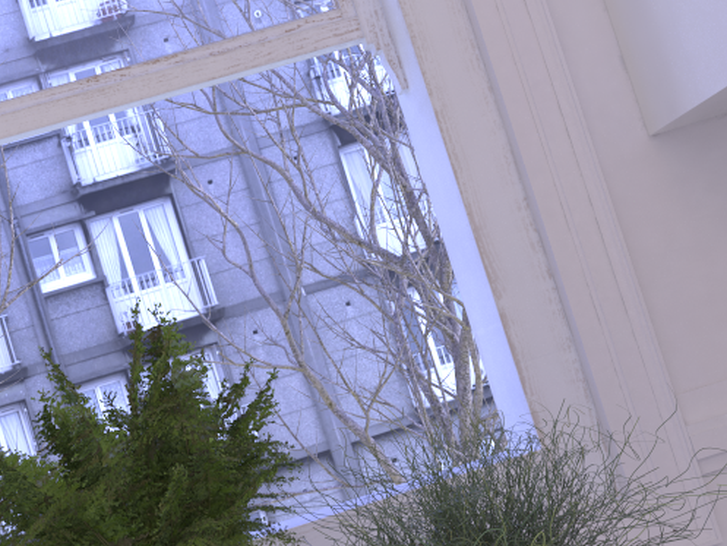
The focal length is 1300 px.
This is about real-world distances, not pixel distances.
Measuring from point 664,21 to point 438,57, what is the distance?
36cm

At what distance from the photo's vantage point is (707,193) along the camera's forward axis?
2.17m

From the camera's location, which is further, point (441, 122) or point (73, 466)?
point (441, 122)

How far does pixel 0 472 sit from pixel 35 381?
3.92m

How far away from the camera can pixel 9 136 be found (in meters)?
2.12

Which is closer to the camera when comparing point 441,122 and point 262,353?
point 441,122

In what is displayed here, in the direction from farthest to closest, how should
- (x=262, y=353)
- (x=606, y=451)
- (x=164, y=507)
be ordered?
(x=262, y=353), (x=606, y=451), (x=164, y=507)

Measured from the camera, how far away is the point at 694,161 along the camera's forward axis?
218 cm

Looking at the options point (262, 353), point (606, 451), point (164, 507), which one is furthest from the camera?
point (262, 353)

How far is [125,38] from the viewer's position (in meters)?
2.20

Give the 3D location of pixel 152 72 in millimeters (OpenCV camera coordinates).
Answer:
(-355, -337, 2180)

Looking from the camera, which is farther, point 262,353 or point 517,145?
point 262,353

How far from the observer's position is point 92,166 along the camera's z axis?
5356 mm

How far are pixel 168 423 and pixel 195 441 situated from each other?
0.28ft

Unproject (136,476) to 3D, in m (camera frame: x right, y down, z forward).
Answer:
(-0.24, 0.22, 1.36)

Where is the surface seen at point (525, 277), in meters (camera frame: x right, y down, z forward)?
(0.26, 0.01, 2.14)

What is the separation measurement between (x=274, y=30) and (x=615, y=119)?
0.58 metres

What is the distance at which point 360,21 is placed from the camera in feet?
7.40

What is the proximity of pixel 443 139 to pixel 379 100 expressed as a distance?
1832 mm

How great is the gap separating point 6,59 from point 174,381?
1000 millimetres

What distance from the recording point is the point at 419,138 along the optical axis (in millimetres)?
2277

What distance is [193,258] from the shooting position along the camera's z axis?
5371mm

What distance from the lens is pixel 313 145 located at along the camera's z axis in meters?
5.53
